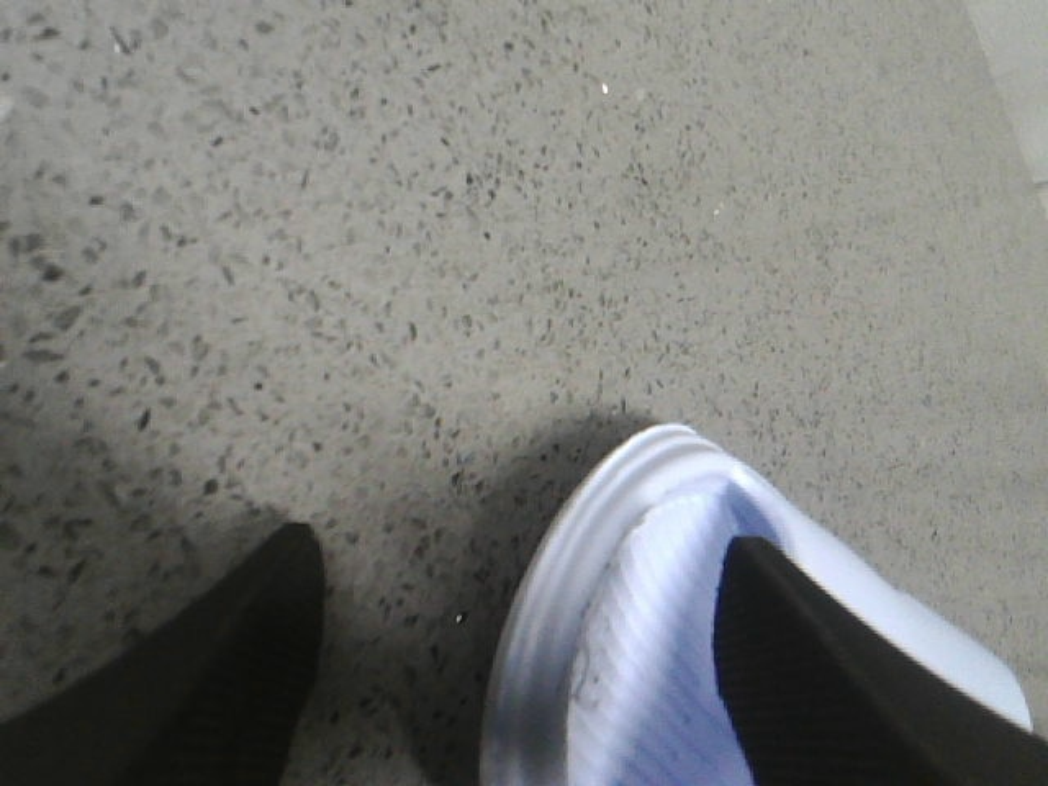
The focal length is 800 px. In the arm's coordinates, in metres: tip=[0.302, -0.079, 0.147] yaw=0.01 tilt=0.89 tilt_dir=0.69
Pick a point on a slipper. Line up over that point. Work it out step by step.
Slipper: at (631, 606)
Going straight down, the gripper lands at: (386, 568)
Error right in the picture ≈ 0.040 m
Error up in the picture ≈ -0.006 m
Picture right, in the arm's axes = (cos(yaw), sin(yaw)) = (cos(0.01), sin(0.01)) = (1.000, 0.010)
Picture up, in the arm's axes = (-sin(yaw), cos(yaw)) = (-0.010, 1.000)
Move = error right * picture right + error up * picture up = 0.040 * (1.000, 0.010) + (-0.006) * (-0.010, 1.000) = (0.040, -0.006) m
Goal = tip + move = (0.302, -0.079) + (0.040, -0.006) = (0.342, -0.085) m
Length of the move = sqrt(0.040^2 + (-0.006)^2) = 0.040 m
Lined up before moving (within 0.02 m)? 0.040 >= 0.02, so no
